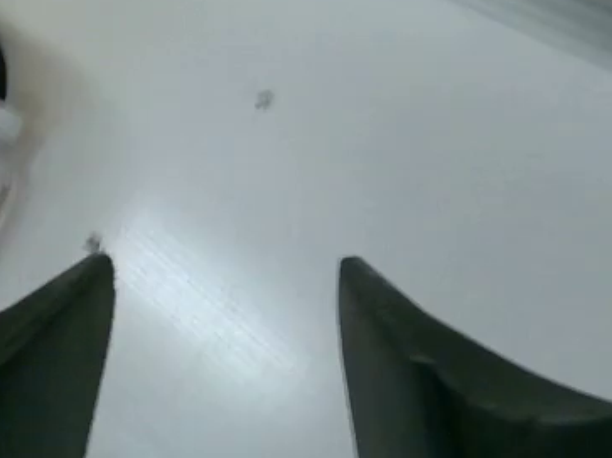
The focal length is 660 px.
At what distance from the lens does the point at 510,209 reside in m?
0.42

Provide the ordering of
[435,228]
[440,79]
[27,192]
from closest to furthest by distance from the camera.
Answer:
[435,228] → [440,79] → [27,192]

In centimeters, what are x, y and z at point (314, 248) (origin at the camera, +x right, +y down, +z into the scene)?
(0.5, 1.2, 43.9)

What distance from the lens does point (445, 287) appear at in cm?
41.7

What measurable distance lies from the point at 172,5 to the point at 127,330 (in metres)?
0.26

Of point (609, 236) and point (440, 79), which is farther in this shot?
point (440, 79)

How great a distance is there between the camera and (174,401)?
1.395ft

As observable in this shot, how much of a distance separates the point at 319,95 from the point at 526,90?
5.48 inches

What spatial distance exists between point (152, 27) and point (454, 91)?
0.24m

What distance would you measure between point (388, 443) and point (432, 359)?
24mm

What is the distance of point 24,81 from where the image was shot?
52.6cm

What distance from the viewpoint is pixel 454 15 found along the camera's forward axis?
18.63 inches

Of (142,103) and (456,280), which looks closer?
(456,280)

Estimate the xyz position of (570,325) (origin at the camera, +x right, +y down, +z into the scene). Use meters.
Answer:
(0.151, 0.055, 0.397)

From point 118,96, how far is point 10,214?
123mm

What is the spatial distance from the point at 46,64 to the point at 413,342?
1.678ft

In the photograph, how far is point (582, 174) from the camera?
42.3 centimetres

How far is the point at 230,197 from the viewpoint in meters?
0.46

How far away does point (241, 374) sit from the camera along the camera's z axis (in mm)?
423

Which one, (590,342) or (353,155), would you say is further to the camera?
(353,155)

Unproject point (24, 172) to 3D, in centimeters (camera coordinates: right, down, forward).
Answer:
(-22.0, -4.4, 49.9)

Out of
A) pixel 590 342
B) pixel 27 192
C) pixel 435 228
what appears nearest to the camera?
pixel 590 342

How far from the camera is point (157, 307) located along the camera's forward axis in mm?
447
